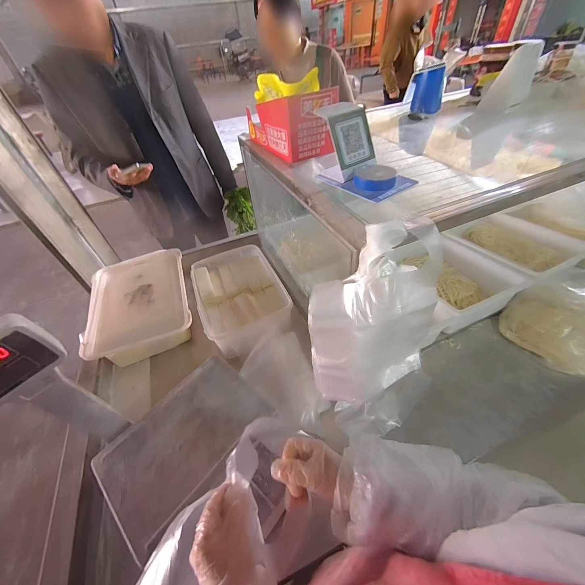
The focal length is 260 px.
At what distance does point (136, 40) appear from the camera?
2.943 ft

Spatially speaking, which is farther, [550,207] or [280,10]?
[280,10]

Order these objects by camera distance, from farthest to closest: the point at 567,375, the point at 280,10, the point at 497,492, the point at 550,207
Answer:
the point at 280,10, the point at 550,207, the point at 567,375, the point at 497,492

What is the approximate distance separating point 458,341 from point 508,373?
5.29 inches

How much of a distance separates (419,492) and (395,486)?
0.025m

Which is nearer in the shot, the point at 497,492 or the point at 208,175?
the point at 497,492

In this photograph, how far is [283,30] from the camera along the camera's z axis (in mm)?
1198

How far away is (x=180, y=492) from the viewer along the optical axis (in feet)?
1.500

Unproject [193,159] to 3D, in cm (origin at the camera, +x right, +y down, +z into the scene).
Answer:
(-43.2, -58.1, 113.8)

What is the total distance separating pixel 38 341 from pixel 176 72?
1131mm

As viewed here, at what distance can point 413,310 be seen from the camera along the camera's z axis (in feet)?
1.376

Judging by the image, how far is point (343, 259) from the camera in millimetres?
457

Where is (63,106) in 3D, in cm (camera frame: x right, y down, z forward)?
(-82.0, -66.4, 92.8)

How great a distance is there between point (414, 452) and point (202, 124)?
140.2 cm

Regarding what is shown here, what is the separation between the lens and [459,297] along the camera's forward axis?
78.9cm

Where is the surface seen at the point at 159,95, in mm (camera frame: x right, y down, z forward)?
(-497, -736, 970)

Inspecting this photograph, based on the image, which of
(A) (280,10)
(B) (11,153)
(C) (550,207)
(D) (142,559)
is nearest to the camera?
(D) (142,559)

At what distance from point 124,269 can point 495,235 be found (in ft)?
4.420

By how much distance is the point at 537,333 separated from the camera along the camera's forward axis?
70.6 cm

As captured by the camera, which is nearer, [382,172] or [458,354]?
[382,172]

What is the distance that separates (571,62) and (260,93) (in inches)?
48.54

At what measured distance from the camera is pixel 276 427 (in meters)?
0.407

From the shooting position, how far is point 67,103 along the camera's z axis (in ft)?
3.026
